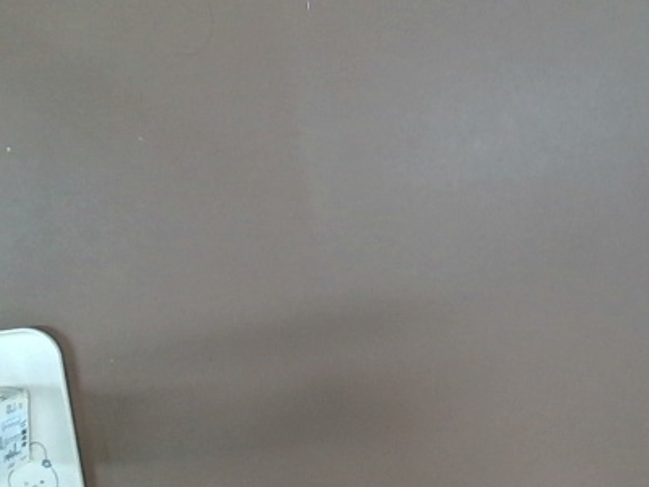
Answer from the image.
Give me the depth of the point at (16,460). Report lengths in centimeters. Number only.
64.4

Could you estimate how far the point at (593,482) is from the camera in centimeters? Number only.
58.3

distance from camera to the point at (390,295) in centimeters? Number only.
60.3

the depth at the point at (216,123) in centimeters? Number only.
61.9

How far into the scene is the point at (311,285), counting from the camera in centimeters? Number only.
61.4

